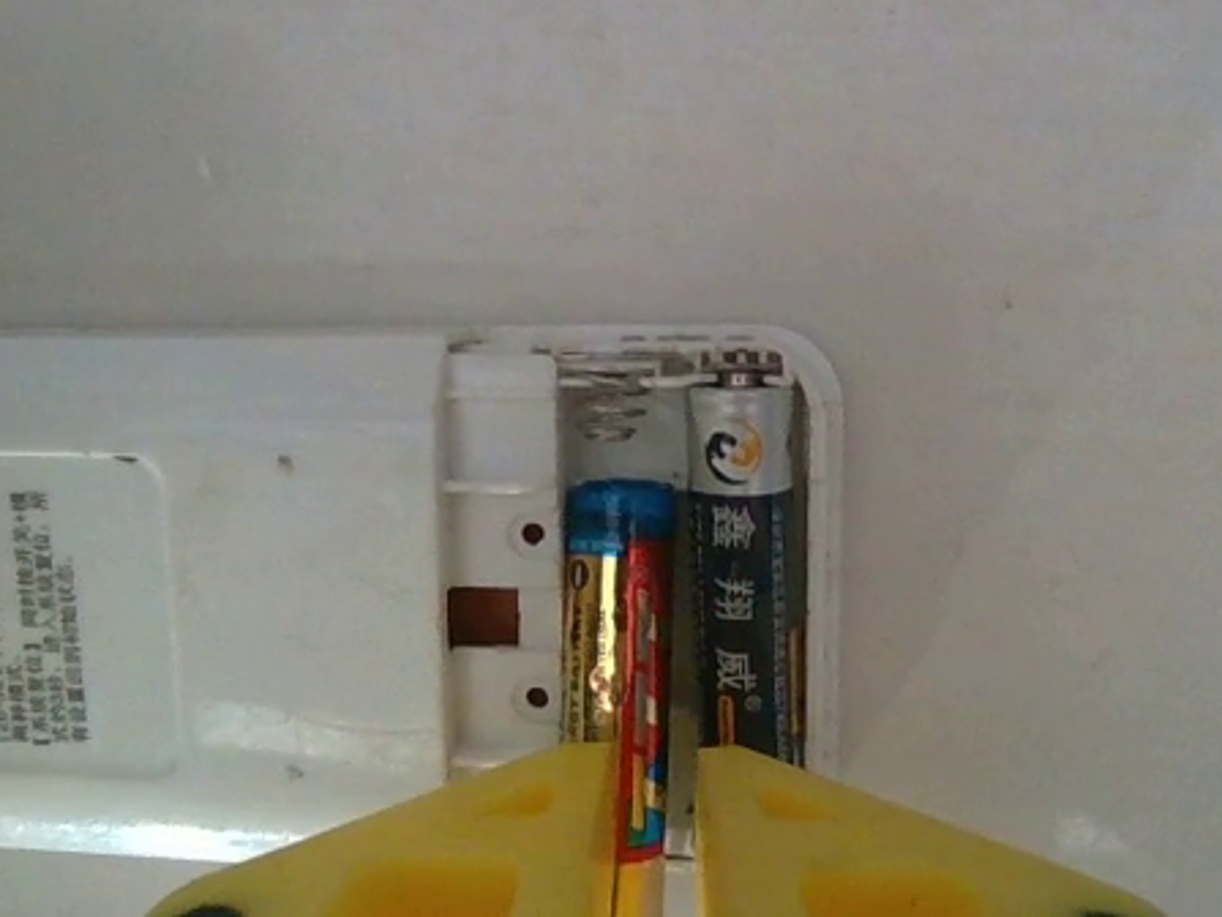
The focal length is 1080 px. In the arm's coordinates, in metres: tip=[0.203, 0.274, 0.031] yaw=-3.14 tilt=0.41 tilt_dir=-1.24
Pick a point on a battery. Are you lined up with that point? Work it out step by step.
Battery: pixel (615, 517)
Going straight down, the gripper lands at: (663, 784)
Offset right in the image ≈ -0.005 m
Offset up in the image ≈ 0.025 m
Image right, in the arm's axes = (cos(yaw), sin(yaw)) = (cos(-3.14), sin(-3.14)) = (-1.000, -0.002)
Image up, in the arm's axes = (-sin(yaw), cos(yaw)) = (0.002, -1.000)
Move = offset right × image right + offset up × image up = -0.005 × (-1.000, -0.002) + 0.025 × (0.002, -1.000) = (0.005, -0.025) m
Goal = tip + move = (0.203, 0.274) + (0.005, -0.025) = (0.208, 0.249) m
Distance to move = √(0.005² + (-0.025)²) = 0.025 m
Lined up (within 0.02 m)? 0.025 ≥ 0.02, so no
